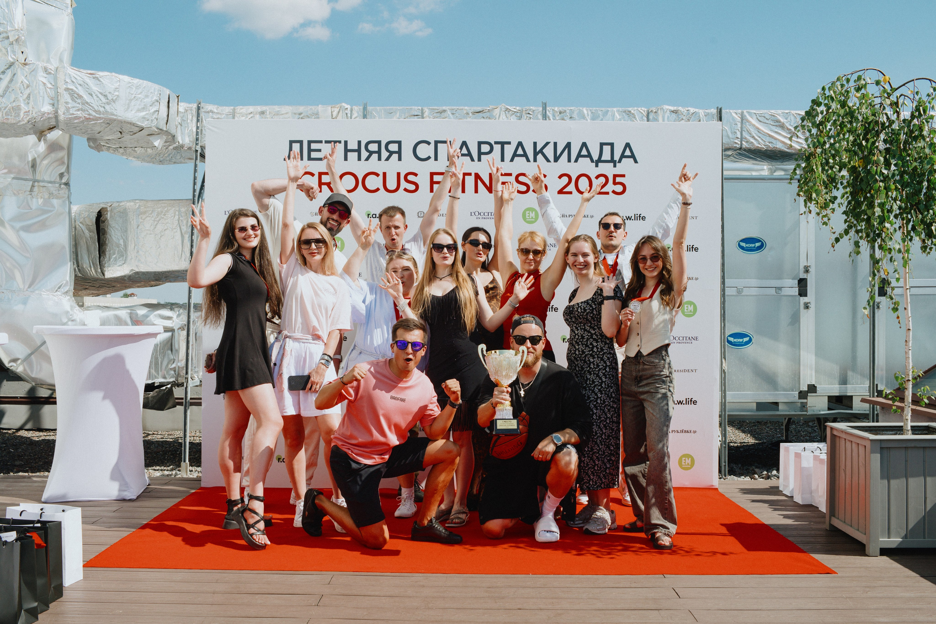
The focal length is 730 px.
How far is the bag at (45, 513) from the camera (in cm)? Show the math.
Edge pixels: (63, 504), (64, 586)
Actual size ≈ 36.1 cm
Size in pixels = sqrt((64 - 63)^2 + (586 - 504)^2) = 82 px
Depth = focal length * actual size / size in pixels = 730 * 36.1 / 82 = 321.4 cm
